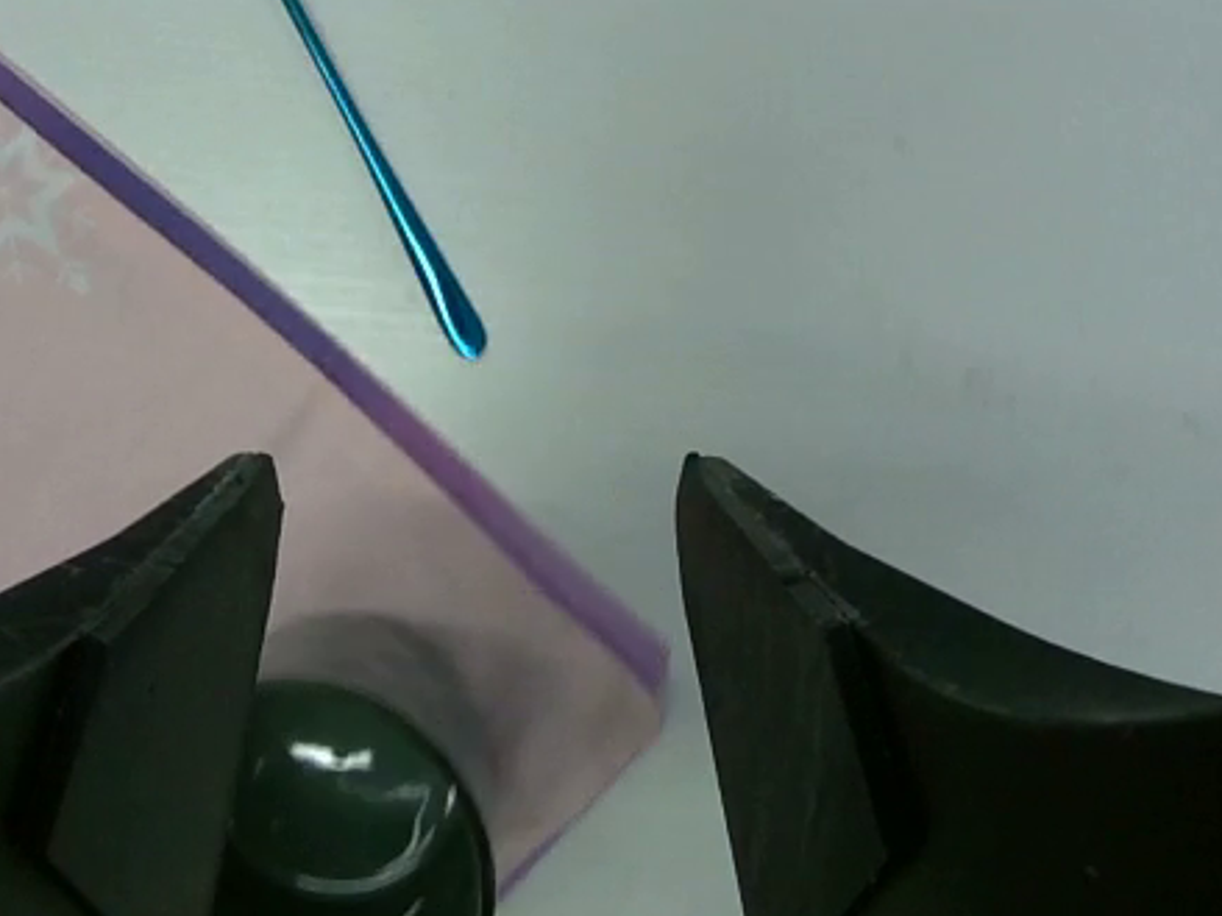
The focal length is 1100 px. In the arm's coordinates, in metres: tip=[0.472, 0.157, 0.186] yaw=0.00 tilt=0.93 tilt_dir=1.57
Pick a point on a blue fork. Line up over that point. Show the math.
Blue fork: pixel (307, 32)
Spot straight below the gripper: (489, 436)
Error right in the image ≈ -0.053 m
Error up in the image ≈ 0.121 m
Image right, in the arm's axes = (cos(yaw), sin(yaw)) = (cos(0.00), sin(0.00)) = (1.000, 0.000)
Image up, in the arm's axes = (-sin(yaw), cos(yaw)) = (0.000, 1.000)
Move = error right × image right + error up × image up = -0.053 × (1.000, 0.000) + 0.121 × (0.000, 1.000) = (-0.053, 0.121) m
New position = tip + move = (0.472, 0.157) + (-0.053, 0.121) = (0.419, 0.278) m
Length of the move = √((-0.053)² + 0.121²) = 0.132 m
Lined up before moving (within 0.02 m)? 0.132 ≥ 0.02, so no
